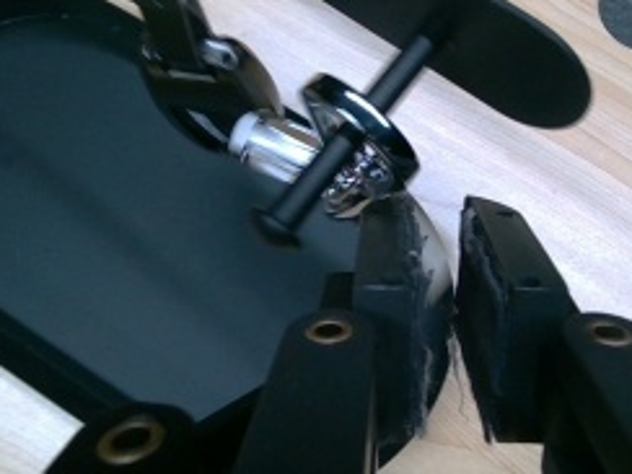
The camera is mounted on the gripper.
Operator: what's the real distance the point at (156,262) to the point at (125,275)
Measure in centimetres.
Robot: I'd say 1.5 centimetres.
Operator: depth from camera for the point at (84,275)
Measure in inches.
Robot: 11.0 inches or so.
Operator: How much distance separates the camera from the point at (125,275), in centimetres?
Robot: The depth is 27.7 centimetres.
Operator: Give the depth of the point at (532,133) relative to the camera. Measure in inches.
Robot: Roughly 11.0 inches from the viewpoint.
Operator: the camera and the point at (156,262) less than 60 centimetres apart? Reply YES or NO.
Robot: YES
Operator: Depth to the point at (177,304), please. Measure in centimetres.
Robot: The depth is 27.3 centimetres.
